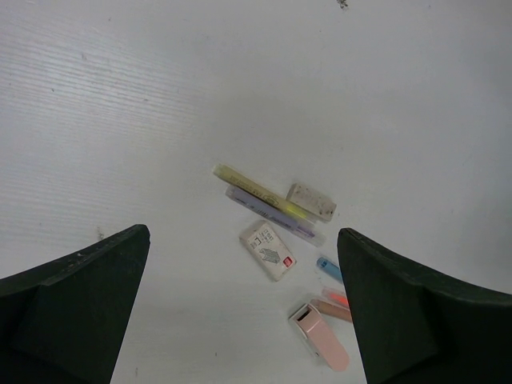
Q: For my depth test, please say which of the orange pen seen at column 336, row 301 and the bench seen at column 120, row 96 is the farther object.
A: the orange pen
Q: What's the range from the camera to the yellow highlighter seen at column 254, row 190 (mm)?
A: 304 mm
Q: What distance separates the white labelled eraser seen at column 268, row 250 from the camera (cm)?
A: 30.2 cm
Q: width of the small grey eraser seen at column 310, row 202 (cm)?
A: 2.4 cm
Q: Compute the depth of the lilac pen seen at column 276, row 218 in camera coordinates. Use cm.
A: 31.2 cm
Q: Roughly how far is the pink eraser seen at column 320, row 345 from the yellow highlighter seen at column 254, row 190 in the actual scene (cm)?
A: 16.3 cm
